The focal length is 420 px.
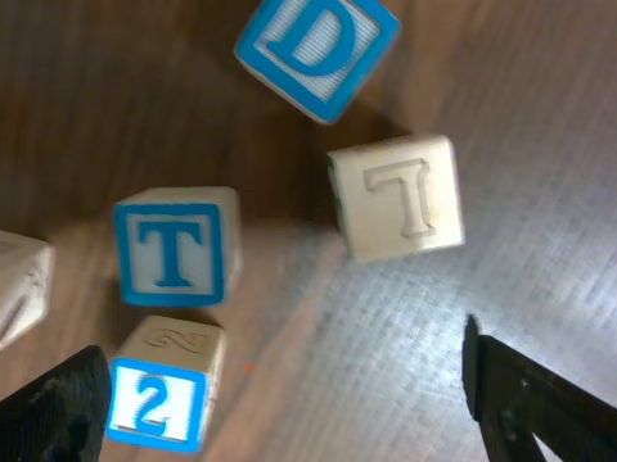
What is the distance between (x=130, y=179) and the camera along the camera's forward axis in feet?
0.455

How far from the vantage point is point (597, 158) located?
0.468ft

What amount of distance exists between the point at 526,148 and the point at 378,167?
63 millimetres

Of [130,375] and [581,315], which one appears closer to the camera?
[130,375]

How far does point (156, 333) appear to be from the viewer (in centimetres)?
13.8

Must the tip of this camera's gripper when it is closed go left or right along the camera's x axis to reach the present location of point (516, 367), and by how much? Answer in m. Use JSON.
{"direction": "right", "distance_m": 0.046}

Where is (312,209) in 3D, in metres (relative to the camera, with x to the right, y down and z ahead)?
(0.001, -0.007, 0.143)

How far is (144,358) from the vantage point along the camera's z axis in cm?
12.3

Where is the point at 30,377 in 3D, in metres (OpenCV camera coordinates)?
(-0.108, 0.057, 0.154)

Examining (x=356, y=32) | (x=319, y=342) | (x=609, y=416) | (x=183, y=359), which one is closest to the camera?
(x=609, y=416)

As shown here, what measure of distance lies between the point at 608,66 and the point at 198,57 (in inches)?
5.11

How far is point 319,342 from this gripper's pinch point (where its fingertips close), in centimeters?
6.1

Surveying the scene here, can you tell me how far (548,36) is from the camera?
13.4 centimetres

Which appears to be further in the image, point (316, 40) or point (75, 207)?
point (75, 207)

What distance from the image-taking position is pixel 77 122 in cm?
13.4

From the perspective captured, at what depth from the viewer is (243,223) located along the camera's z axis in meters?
0.143

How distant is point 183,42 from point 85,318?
104 mm

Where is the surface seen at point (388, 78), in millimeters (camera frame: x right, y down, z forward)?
(25, -49, 135)

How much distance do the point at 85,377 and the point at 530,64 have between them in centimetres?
15.1

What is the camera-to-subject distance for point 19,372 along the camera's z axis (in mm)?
154

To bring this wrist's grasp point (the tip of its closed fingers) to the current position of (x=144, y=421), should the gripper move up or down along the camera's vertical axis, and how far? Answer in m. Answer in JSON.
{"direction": "down", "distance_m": 0.025}

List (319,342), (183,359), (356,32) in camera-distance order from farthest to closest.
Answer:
(319,342)
(183,359)
(356,32)

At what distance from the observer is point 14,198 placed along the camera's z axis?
0.139 m

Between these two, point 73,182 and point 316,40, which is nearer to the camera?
point 316,40

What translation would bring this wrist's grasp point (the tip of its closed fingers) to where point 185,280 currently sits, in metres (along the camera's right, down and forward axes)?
(-0.028, -0.021, 0.020)

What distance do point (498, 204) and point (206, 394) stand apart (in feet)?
0.372

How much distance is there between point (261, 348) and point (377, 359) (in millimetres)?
43
